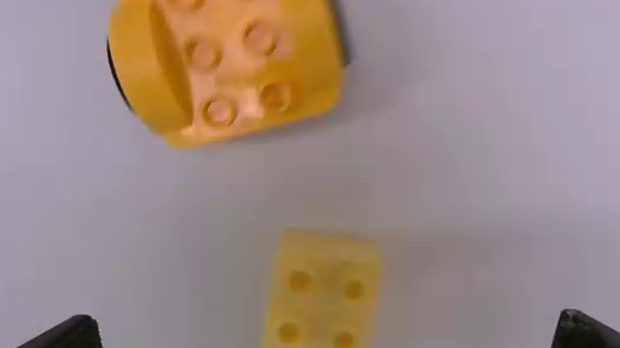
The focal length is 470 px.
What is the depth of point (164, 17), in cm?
12.3
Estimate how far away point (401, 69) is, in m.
0.15
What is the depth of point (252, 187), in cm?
15.6
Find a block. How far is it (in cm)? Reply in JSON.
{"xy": [319, 304], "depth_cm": 14.4}
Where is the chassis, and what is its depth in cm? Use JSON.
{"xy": [213, 31], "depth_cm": 12.4}
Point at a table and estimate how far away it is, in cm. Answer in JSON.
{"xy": [513, 233], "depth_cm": 16.0}
